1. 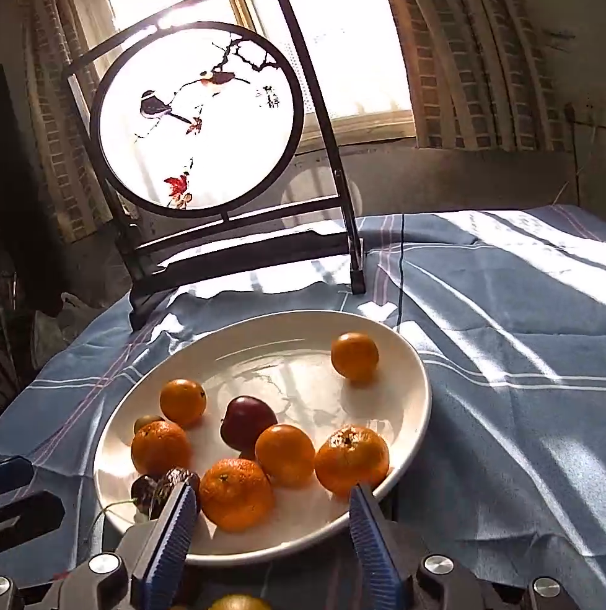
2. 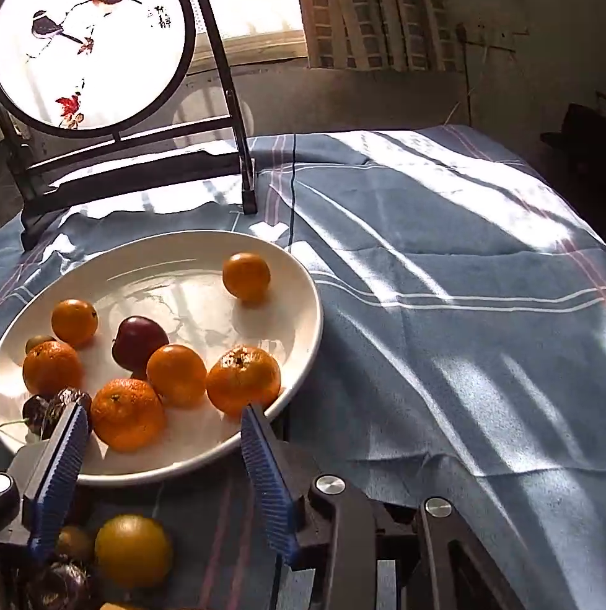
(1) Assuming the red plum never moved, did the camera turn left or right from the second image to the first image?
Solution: left
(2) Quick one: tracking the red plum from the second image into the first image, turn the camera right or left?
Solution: right
